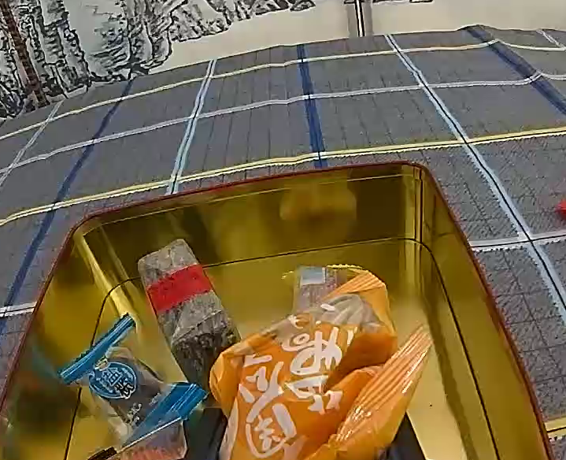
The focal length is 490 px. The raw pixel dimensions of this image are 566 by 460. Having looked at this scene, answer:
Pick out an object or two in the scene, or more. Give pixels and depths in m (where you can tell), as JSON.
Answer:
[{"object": "red band", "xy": [179, 286]}, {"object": "blue-ended candy", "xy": [129, 381], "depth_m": 0.182}, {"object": "orange snack packet", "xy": [310, 373], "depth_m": 0.101}]

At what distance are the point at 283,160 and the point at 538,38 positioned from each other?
401mm

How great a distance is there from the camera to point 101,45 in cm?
65.0

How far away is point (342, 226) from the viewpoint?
0.246 m

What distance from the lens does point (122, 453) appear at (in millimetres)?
160

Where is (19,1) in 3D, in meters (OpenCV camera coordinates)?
(-0.385, -0.350, 0.581)

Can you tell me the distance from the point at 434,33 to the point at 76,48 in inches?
19.65

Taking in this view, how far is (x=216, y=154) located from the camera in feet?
1.205

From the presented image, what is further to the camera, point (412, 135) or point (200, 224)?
point (412, 135)

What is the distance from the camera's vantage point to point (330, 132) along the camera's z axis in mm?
363

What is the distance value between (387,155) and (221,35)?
0.445m

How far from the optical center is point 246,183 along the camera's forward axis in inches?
9.01

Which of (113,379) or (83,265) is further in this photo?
(83,265)

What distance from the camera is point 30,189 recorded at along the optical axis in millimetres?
398

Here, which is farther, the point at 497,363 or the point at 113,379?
the point at 113,379

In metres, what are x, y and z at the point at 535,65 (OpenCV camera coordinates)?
(0.248, -0.174, 0.421)

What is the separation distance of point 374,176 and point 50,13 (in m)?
0.615

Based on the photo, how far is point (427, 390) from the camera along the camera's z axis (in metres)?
0.182
